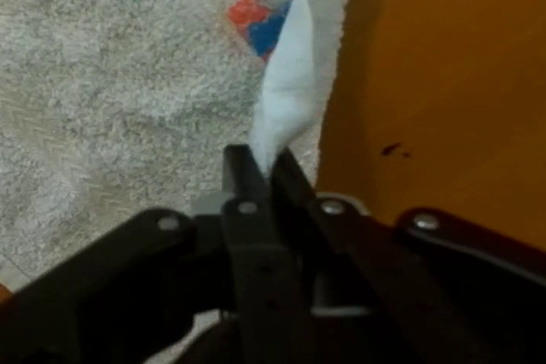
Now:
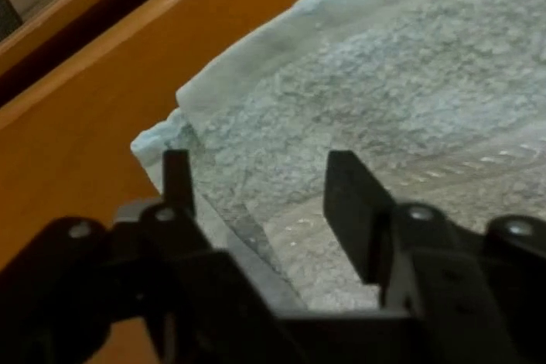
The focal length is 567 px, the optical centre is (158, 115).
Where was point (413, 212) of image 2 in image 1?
on the gripper
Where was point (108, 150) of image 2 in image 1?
out of view
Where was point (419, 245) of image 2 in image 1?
on the gripper
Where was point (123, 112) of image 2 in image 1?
out of view
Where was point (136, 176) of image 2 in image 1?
out of view
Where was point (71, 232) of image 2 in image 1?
on the gripper
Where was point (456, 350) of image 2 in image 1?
on the gripper
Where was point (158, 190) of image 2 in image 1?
out of view
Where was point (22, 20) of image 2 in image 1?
out of view
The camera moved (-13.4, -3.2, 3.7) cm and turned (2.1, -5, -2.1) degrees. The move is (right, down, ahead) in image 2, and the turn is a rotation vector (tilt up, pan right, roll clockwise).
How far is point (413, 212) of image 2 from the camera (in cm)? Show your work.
Same point in image 1: it moves with the camera, so can't triangulate
Estimated depth ~ 12.6 cm
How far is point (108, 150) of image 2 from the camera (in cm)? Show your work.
Same point in image 1: out of view, so can't triangulate
Estimated depth ~ 21.7 cm
